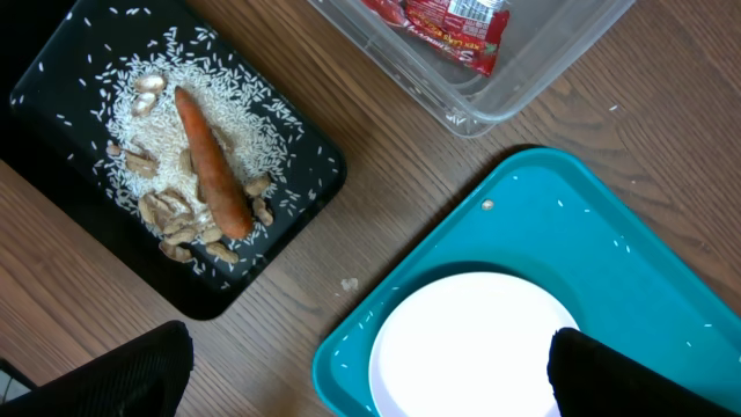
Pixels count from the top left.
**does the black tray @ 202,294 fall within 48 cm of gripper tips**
yes

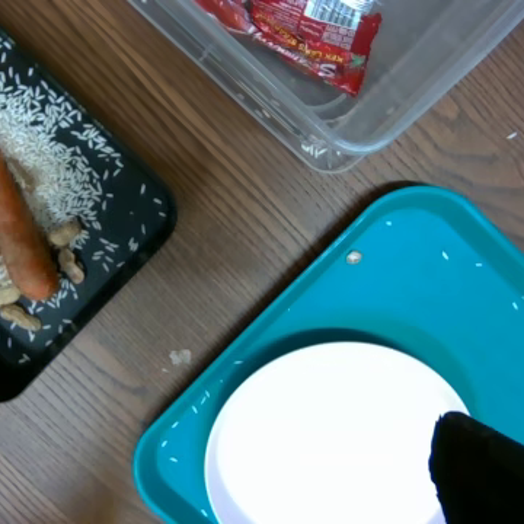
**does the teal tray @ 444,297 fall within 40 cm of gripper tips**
yes

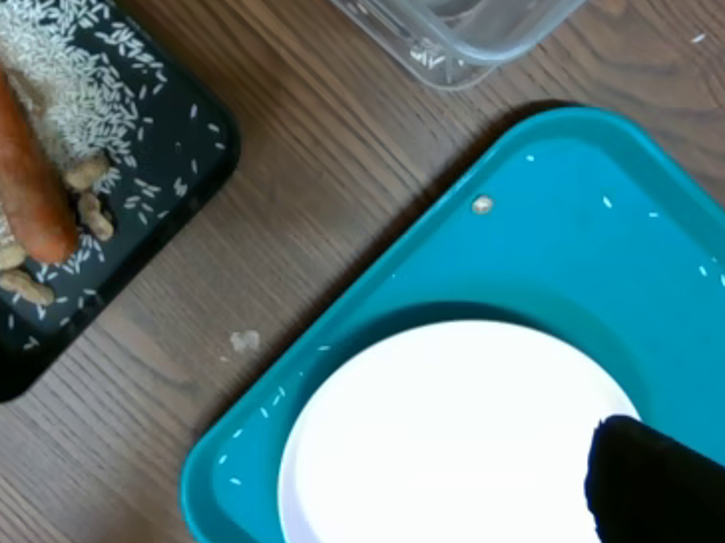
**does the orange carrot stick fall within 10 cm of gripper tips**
no

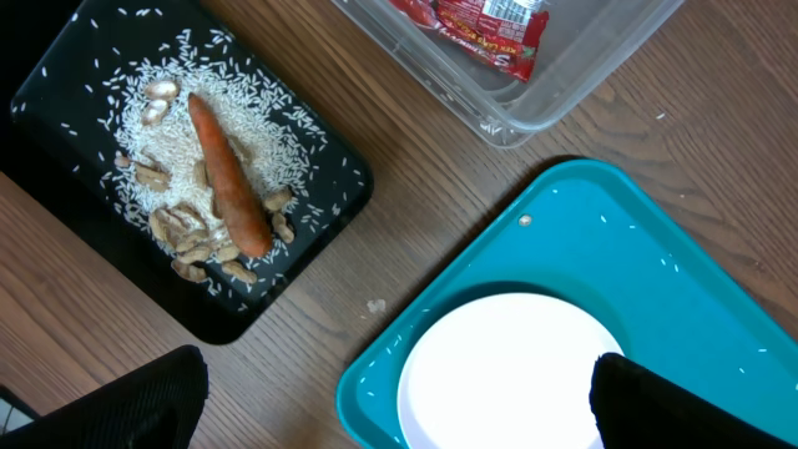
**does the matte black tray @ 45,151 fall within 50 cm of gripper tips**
yes

